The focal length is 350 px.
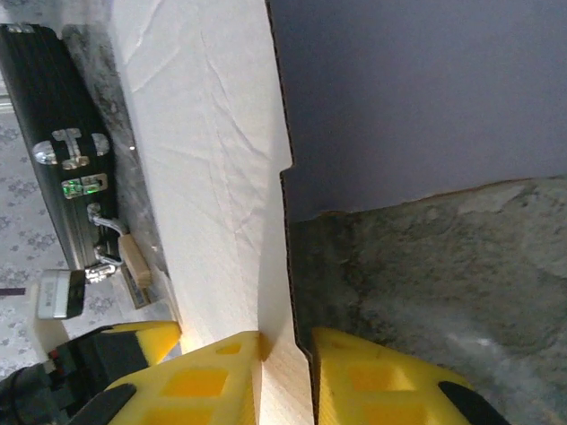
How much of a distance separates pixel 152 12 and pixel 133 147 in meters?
0.141

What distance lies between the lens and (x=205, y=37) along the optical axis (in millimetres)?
131

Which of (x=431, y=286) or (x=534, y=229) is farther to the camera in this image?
(x=431, y=286)

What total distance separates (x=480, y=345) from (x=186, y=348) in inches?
12.07

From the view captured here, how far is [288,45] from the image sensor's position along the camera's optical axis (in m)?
0.109

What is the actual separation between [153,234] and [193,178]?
0.157 meters

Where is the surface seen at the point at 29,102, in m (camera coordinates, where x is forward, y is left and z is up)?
(0.333, 0.244, 0.105)

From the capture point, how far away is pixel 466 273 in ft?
0.273

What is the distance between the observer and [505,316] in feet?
0.259

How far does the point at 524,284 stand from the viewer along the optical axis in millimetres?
74

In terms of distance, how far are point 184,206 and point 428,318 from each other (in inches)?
6.26

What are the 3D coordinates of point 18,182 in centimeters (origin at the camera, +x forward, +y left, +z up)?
(72.3, 55.3, 6.3)

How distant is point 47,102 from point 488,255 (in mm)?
398

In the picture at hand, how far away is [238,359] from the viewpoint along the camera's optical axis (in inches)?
2.88

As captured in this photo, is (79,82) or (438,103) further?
(79,82)

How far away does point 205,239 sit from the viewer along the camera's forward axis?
7.68 inches

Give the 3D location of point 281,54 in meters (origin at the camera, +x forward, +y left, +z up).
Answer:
(0.112, 0.001, 0.051)

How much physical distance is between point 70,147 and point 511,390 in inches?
14.21

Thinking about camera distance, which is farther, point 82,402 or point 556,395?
point 82,402

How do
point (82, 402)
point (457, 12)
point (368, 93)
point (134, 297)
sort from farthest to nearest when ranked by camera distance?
point (134, 297), point (82, 402), point (368, 93), point (457, 12)

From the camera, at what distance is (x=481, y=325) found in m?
0.084

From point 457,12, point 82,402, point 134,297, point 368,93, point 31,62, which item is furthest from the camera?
point 134,297

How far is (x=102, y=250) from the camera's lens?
1.531 ft
